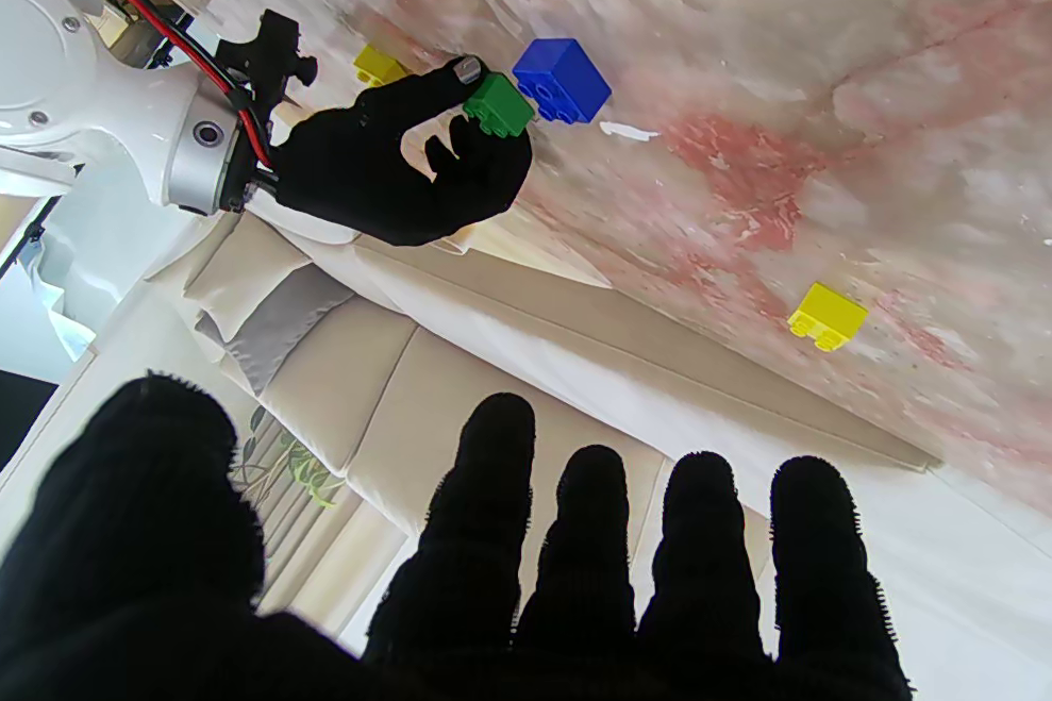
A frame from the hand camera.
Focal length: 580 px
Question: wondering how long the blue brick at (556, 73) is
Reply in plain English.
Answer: The overall length of the blue brick at (556, 73) works out to 4.2 centimetres.

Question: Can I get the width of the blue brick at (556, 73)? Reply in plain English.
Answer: Side to side, the width of the blue brick at (556, 73) is about 2.9 centimetres.

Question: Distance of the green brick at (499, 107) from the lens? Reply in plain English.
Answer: In this image, the depth of the green brick at (499, 107) is roughly 30.7 centimetres.

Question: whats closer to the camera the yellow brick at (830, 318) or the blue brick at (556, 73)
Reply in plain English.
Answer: Between the yellow brick at (830, 318) and the blue brick at (556, 73), the lens is nearest to the blue brick.

